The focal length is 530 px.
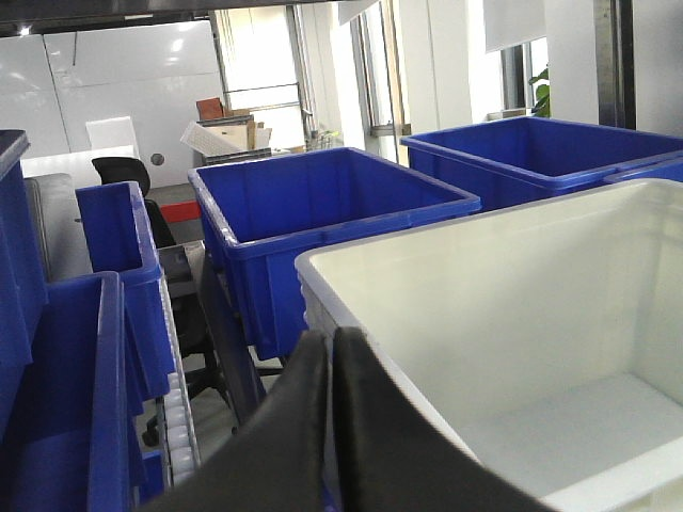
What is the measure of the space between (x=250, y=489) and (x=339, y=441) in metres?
0.035

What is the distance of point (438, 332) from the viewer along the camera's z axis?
0.484 m

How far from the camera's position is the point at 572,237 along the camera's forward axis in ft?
1.664

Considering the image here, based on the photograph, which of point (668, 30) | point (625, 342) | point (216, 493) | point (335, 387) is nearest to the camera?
point (216, 493)

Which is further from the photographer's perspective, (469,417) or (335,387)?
(469,417)

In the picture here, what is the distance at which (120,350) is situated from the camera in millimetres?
417

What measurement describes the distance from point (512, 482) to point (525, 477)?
1.3cm

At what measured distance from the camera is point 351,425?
0.082 metres

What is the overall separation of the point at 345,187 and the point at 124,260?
0.449 meters

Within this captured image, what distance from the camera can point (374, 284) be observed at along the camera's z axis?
454mm

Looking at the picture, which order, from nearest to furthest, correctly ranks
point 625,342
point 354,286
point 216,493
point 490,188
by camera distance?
point 216,493
point 354,286
point 625,342
point 490,188

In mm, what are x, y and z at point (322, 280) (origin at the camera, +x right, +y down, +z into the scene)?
(-4, 34, 390)

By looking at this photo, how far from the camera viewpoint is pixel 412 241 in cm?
45.8

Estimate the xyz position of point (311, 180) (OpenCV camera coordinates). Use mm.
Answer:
(-35, -107, 1070)

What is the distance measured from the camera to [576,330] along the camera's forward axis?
53.3 centimetres

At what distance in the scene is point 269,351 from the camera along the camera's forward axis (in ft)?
2.264

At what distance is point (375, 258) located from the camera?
450 mm

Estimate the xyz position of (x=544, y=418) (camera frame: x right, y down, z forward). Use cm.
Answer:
(20.4, 17.5, 50.3)

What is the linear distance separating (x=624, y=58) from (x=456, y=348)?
0.877m

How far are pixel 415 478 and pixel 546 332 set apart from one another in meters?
0.505

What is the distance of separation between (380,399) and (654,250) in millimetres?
534

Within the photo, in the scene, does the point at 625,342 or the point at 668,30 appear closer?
the point at 625,342

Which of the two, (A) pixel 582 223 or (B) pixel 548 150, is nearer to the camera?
(A) pixel 582 223
